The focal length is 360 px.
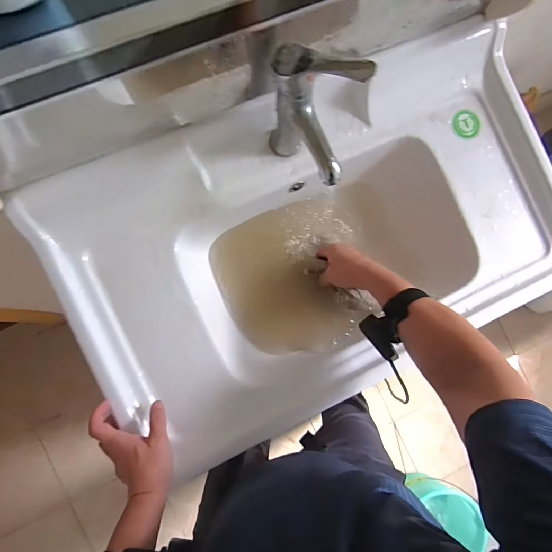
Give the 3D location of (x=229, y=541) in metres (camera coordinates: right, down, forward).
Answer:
(-0.043, 0.246, 0.308)

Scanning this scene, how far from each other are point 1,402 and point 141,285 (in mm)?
1146

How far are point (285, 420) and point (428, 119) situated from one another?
1.835ft

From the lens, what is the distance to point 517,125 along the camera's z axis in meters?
0.621

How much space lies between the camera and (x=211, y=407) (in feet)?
1.714

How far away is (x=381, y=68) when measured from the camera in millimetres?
572

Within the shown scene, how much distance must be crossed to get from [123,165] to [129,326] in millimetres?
237

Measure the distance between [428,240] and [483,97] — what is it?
0.866 feet

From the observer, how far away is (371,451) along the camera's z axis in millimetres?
645

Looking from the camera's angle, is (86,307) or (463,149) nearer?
(86,307)

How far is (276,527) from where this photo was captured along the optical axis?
307mm

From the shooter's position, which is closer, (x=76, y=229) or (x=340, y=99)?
(x=76, y=229)

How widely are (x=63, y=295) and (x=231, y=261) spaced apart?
0.269 metres

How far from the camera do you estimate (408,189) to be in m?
0.644

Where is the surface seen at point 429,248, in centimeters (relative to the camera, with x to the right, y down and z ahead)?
(27.6, -4.6, 63.1)

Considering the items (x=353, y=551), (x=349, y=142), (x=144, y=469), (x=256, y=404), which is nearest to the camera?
(x=353, y=551)

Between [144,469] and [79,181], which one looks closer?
[144,469]

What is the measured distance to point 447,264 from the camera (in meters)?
0.618

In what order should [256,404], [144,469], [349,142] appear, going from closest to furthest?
[144,469] → [256,404] → [349,142]

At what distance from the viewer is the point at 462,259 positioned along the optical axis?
61.3 centimetres

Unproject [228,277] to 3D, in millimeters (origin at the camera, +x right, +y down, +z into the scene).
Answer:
(-85, 6, 657)

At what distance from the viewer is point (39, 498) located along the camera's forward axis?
4.062 feet

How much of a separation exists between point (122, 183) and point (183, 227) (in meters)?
0.104
